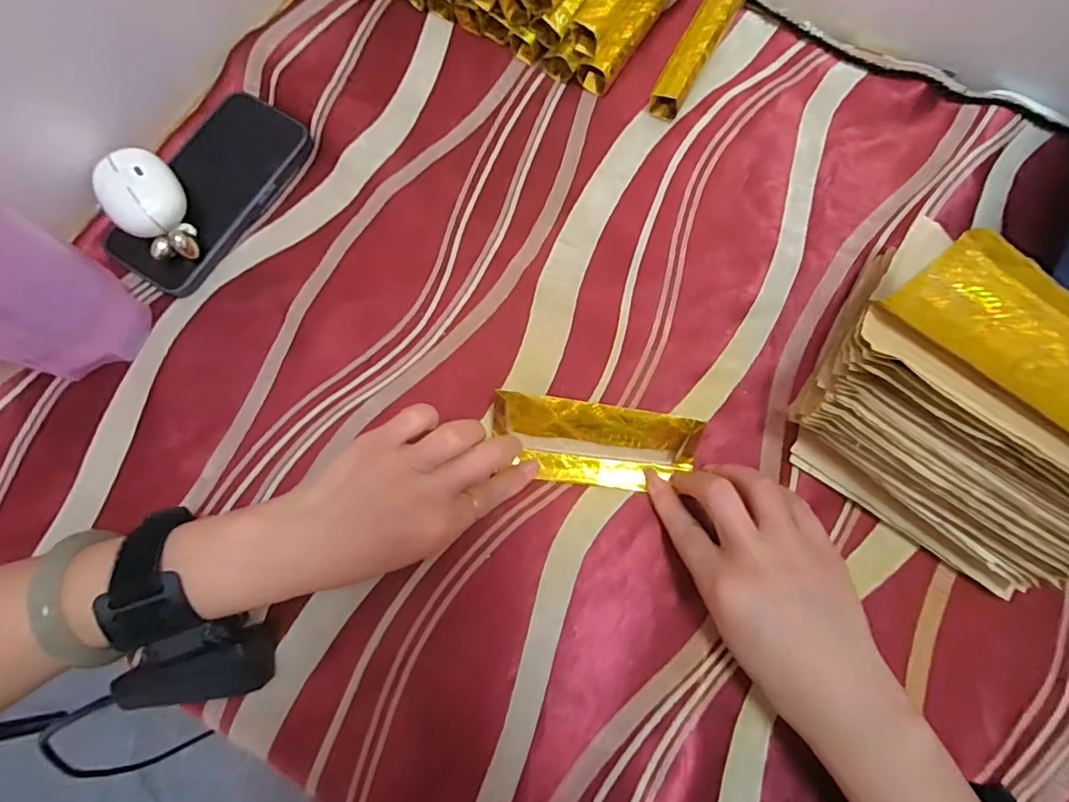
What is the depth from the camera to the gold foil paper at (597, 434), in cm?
33.2
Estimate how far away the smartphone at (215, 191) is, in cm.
37.6
